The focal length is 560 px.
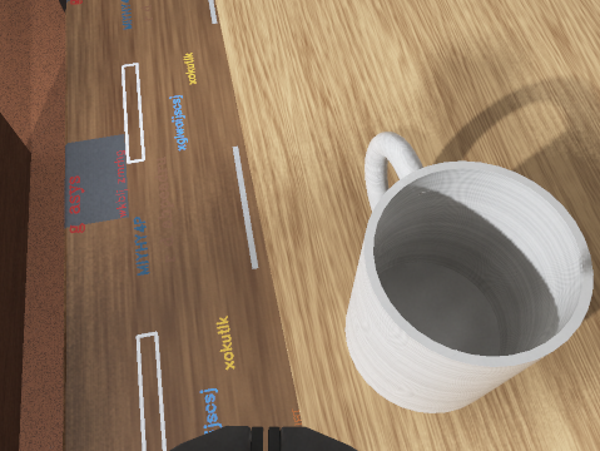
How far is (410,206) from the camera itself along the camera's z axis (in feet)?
0.692

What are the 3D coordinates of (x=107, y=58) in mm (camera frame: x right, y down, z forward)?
(-117, -101, 333)

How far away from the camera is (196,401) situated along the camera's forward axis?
243mm

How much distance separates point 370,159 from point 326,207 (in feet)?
0.172

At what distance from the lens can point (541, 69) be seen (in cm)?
32.6

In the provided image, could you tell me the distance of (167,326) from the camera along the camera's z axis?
25.8 centimetres

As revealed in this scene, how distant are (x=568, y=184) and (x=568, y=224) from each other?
11.9cm

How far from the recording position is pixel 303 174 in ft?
0.965

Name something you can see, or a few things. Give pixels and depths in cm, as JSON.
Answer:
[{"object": "mug", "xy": [460, 278], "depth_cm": 26.3}]

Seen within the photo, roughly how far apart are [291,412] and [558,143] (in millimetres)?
197

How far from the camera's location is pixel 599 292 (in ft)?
0.868

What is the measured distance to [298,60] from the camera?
0.330 m

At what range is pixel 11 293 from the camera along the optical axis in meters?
0.983

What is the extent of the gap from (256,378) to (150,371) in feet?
0.155

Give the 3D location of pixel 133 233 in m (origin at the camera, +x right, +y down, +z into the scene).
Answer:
(-0.084, 0.004, 0.280)

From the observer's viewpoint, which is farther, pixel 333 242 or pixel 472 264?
pixel 333 242
